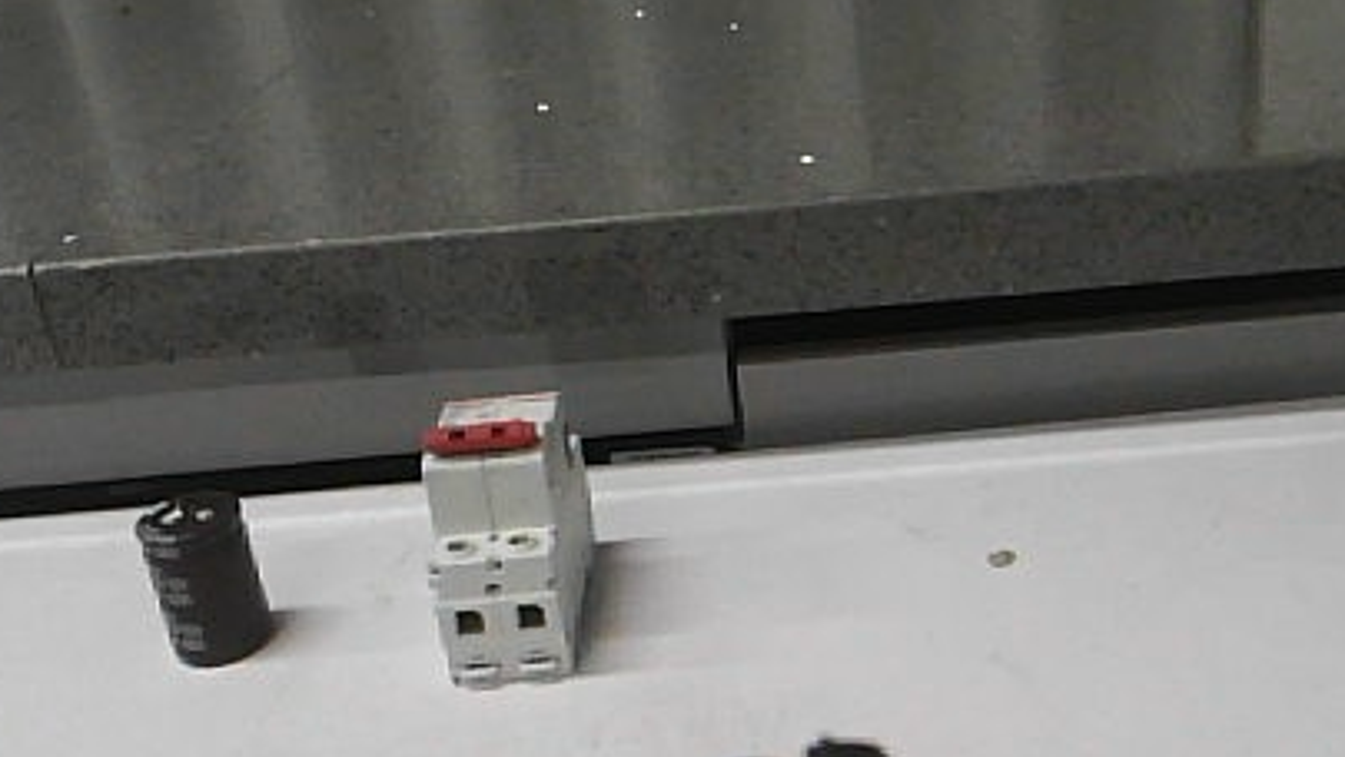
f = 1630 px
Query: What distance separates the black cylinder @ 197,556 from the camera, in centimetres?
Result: about 48.4 cm
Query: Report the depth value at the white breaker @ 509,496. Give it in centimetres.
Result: about 46.6 cm
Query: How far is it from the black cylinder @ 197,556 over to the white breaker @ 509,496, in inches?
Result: about 3.9 in
